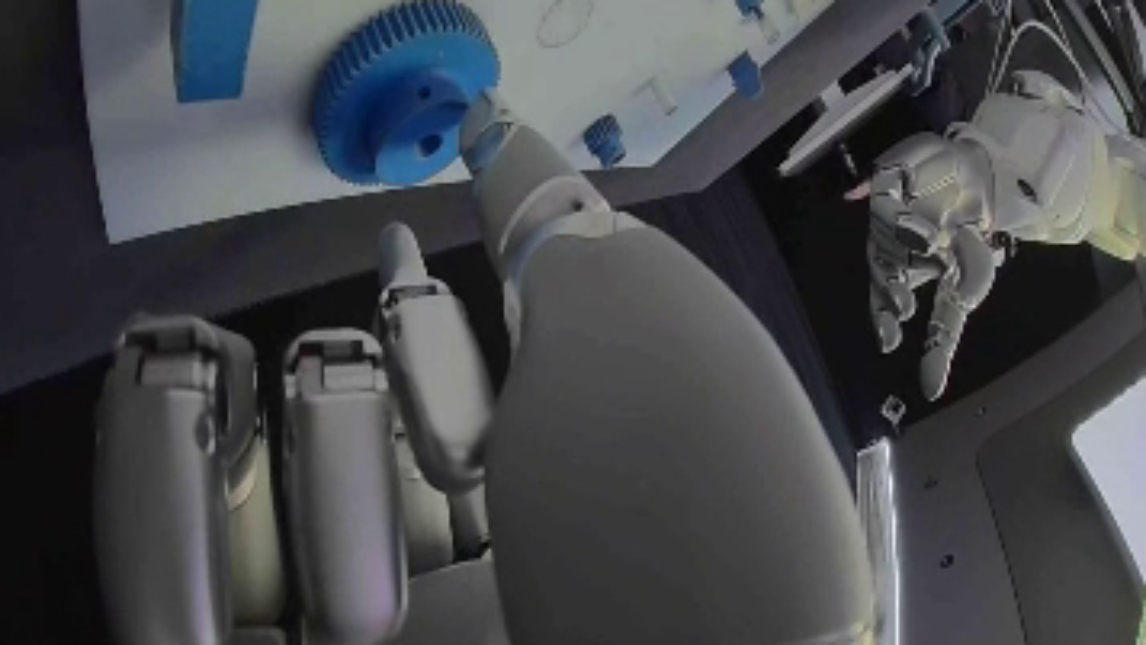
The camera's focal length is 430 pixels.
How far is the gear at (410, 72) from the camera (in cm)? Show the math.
Physical size ≈ 5.4 cm
Opposite edges: (348, 182), (451, 0)
Size in pixels = √((451 - 348)² + (182 - 0)²) = 209 px
Distance = focal length × physical size / size in pixels = 430 × 5.4 / 209 = 11.1 cm
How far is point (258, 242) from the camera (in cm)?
15.7
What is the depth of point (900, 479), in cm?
191.0
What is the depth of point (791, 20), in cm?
24.7
